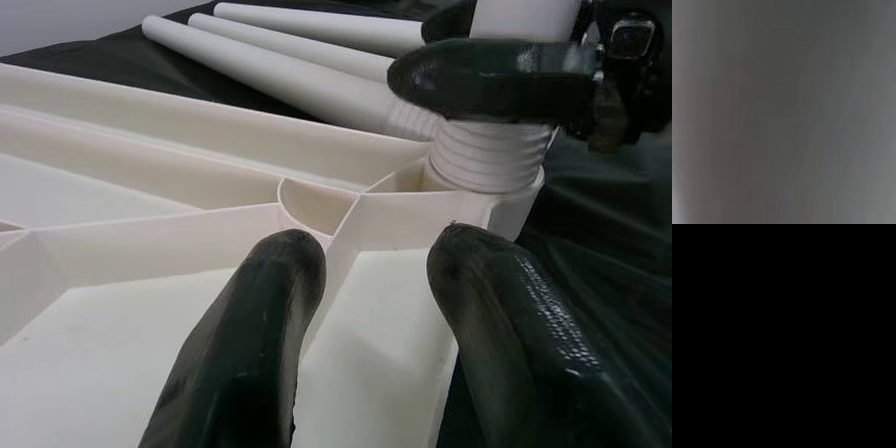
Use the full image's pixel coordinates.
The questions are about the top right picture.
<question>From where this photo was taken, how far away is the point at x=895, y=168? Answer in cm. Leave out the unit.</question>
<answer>5.8</answer>
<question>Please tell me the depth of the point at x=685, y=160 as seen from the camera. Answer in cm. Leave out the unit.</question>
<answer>5.1</answer>
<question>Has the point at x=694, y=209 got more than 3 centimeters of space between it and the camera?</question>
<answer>Yes.</answer>
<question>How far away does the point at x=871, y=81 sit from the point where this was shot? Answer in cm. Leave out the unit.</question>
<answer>5.0</answer>
